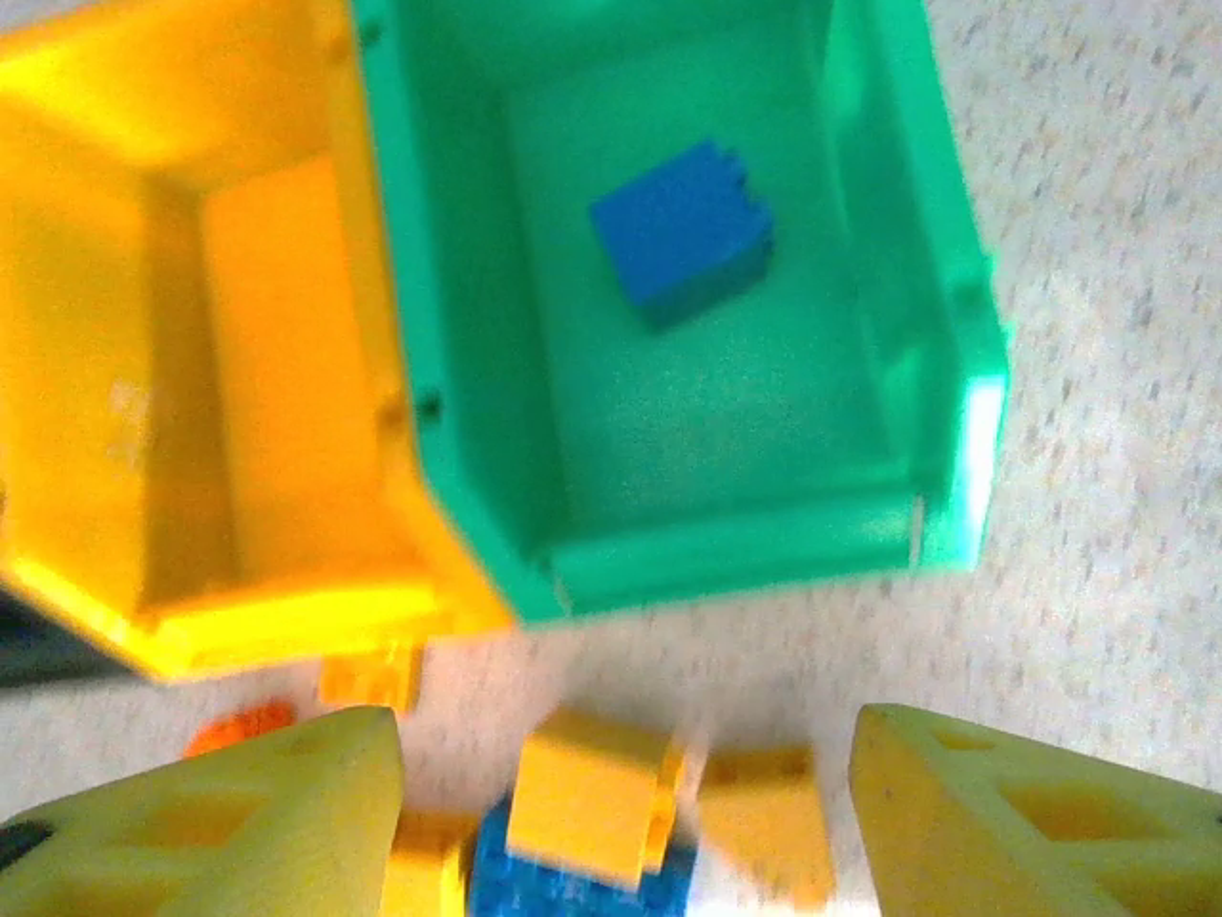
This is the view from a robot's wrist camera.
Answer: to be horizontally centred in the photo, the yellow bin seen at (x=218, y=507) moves right.
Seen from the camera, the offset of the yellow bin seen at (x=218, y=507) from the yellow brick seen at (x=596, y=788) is 0.130 metres left, 0.073 metres up and 0.052 metres forward.
